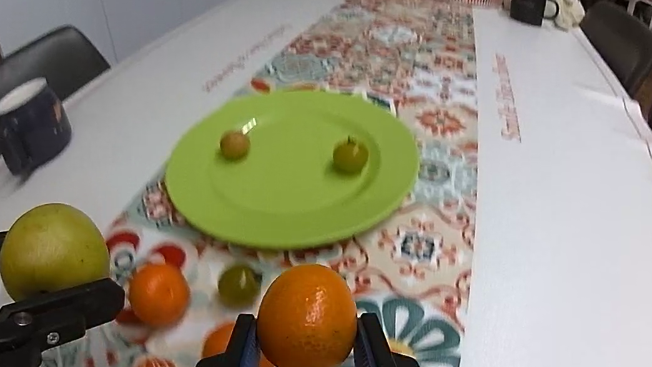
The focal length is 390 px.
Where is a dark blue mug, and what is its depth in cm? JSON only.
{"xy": [35, 130], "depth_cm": 35.3}
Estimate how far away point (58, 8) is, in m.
0.818
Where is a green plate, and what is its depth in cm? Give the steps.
Location: (285, 195)
Edges: (167, 170), (417, 170)
Size in pixels = 417 - 167 = 250 px
Real size ≈ 21.2 cm
Distance = focal length × real size / size in pixels = 390 × 21.2 / 250 = 33.1 cm
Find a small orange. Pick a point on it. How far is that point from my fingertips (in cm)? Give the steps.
Where the fingertips would meet: at (310, 327), depth ≈ 12.9 cm
Small orange: at (306, 319), depth ≈ 10.4 cm
Ahead = object depth - fingertip depth = 10.4 - 12.9 = -2.5 cm
Right of the fingertips ≈ -0.1 cm
Down from the fingertips ≈ -0.9 cm
Straight-line distance = √(ahead² + right² + down²) = √((-2.5)² + (-0.1)² + (-0.9)²) = 2.7 cm
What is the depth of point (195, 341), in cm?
22.8
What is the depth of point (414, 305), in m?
0.238
